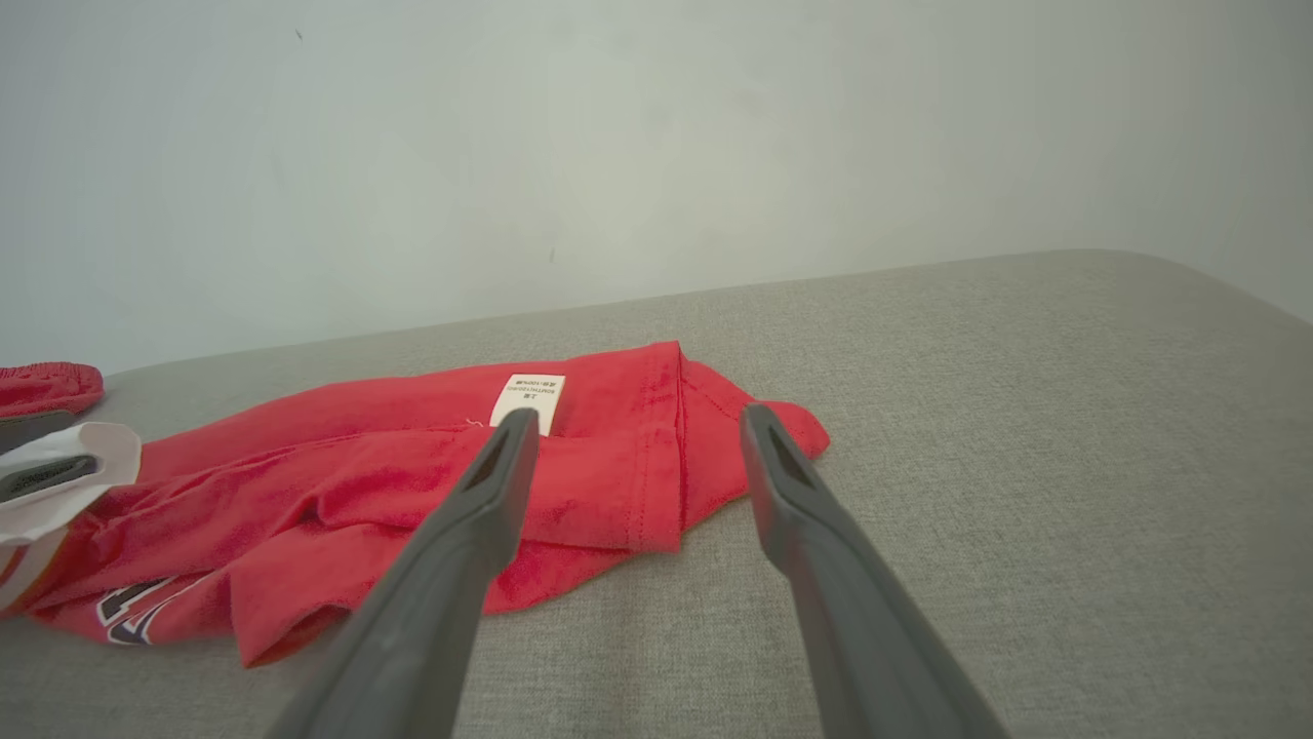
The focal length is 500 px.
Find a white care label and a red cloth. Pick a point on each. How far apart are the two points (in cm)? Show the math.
White care label: pixel (530, 391), depth ≈ 22.1 cm
Red cloth: pixel (280, 545), depth ≈ 16.7 cm
Difference across the image ≈ 8.8 cm
Depth difference = 22.1 − 16.7 = 5.4 cm
Distance = √(difference across the image² + depth difference²) = √(8.8² + 5.4²) = 10.3 cm
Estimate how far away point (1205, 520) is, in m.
0.17
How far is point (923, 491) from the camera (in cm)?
19.6
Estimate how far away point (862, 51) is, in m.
0.43
